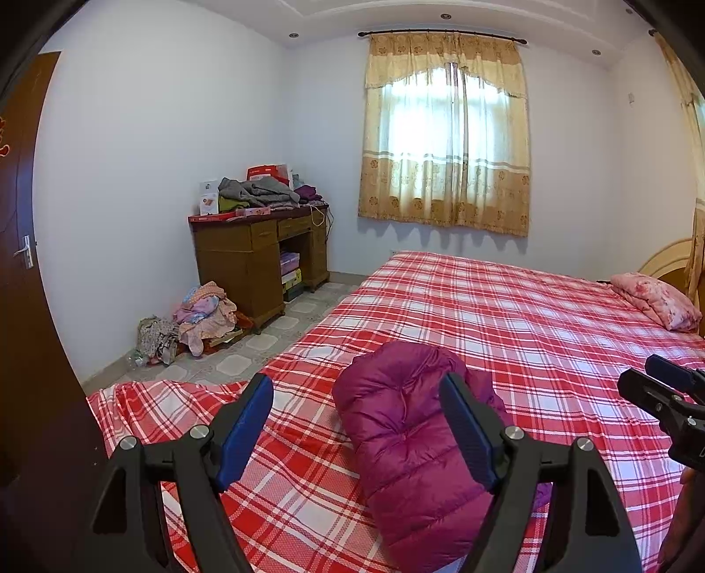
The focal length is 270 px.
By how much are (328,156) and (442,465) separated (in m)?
2.631

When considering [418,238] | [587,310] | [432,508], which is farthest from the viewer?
[418,238]

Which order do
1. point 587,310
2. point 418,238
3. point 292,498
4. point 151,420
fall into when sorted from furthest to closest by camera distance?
1. point 418,238
2. point 587,310
3. point 151,420
4. point 292,498

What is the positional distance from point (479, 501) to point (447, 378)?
0.213 m

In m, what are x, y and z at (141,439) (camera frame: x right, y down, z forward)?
(-0.358, 0.227, 0.304)

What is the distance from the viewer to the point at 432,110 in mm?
1823

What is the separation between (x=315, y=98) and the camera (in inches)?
83.70

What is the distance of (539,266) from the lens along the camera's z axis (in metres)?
2.023

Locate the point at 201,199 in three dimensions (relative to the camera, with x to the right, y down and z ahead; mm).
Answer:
(-1074, -728, 1569)

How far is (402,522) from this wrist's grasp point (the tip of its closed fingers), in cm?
21.6

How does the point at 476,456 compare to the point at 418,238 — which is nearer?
the point at 476,456

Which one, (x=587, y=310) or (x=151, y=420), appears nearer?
(x=151, y=420)

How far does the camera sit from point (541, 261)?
1996 mm

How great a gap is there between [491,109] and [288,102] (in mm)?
2001

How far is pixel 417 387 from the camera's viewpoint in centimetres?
35.1

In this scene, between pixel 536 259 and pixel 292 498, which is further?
pixel 536 259

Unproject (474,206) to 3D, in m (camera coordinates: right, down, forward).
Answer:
(1.004, -0.811, 2.023)

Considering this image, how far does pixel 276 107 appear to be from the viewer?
216.3 cm

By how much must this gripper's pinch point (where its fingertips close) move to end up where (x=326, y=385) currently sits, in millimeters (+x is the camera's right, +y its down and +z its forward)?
(-53, 115, 350)

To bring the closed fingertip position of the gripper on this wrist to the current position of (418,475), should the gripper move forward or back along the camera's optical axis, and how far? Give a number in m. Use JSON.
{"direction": "forward", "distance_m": 0.117}

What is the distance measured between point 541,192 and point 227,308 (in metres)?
2.643

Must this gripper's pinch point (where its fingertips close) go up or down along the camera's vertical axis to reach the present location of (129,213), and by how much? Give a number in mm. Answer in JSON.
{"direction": "up", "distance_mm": 594}

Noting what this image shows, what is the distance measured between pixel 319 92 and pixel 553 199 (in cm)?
242.2

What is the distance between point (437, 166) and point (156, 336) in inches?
96.38

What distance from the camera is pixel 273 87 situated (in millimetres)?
2028

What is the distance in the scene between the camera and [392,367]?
1.214 ft

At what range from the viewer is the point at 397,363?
0.373 metres
